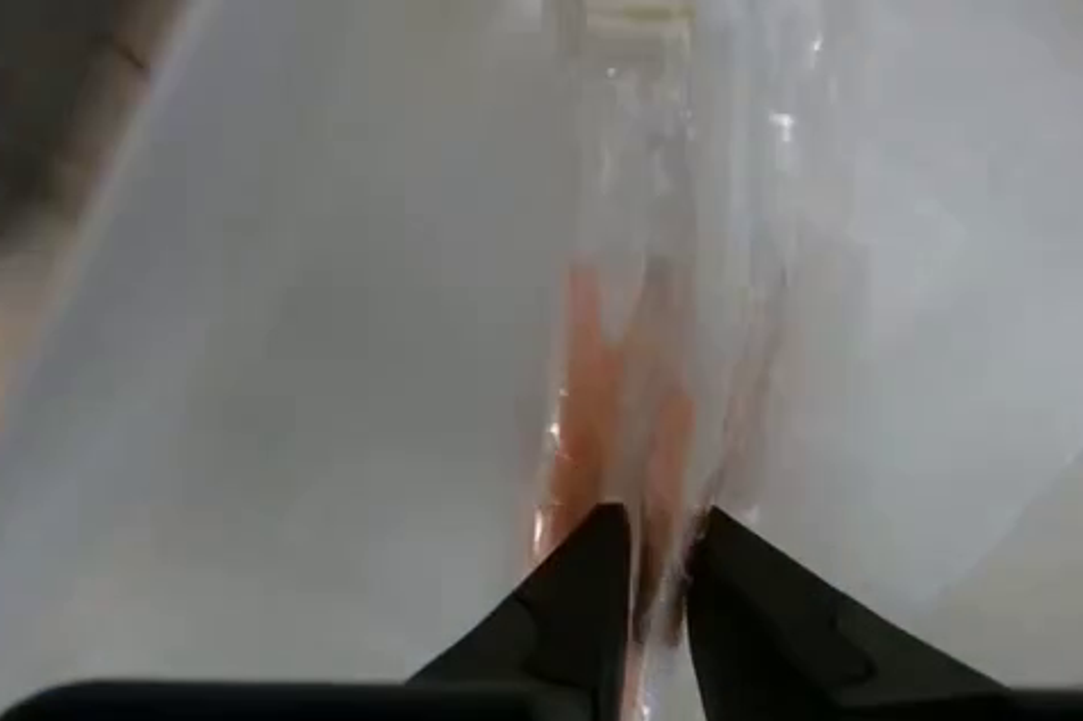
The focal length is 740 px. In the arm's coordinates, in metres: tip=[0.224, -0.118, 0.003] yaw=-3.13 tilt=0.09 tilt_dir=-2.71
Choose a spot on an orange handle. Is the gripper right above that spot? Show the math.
Orange handle: pixel (592, 385)
Spot straight below the gripper: (652, 514)
Offset right in the picture ≈ -0.009 m
Offset up in the picture ≈ 0.020 m
Picture right, in the arm's axes = (cos(yaw), sin(yaw)) = (cos(-3.13), sin(-3.13)) = (-1.000, -0.012)
Picture up, in the arm's axes = (-sin(yaw), cos(yaw)) = (0.012, -1.000)
Move = offset right · picture right + offset up · picture up = -0.009 · (-1.000, -0.012) + 0.020 · (0.012, -1.000) = (0.009, -0.020) m
New position = tip + move = (0.224, -0.118) + (0.009, -0.020) = (0.233, -0.138) m
Distance to move = √(0.009² + (-0.020)²) = 0.022 m
Lined up (within 0.02 m)? 0.022 ≥ 0.02, so no
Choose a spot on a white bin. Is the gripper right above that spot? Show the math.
White bin: pixel (292, 337)
Spot straight below the gripper: (652, 514)
Offset right in the picture ≈ -0.055 m
Offset up in the picture ≈ 0.027 m
Picture right, in the arm's axes = (cos(yaw), sin(yaw)) = (cos(-3.13), sin(-3.13)) = (-1.000, -0.012)
Picture up, in the arm's axes = (-sin(yaw), cos(yaw)) = (0.012, -1.000)
Move = offset right · picture right + offset up · picture up = -0.055 · (-1.000, -0.012) + 0.027 · (0.012, -1.000) = (0.055, -0.026) m
New position = tip + move = (0.224, -0.118) + (0.055, -0.026) = (0.279, -0.144) m
Distance to move = √(0.055² + (-0.026)²) = 0.061 m
Lined up (within 0.02 m)? 0.061 ≥ 0.02, so no
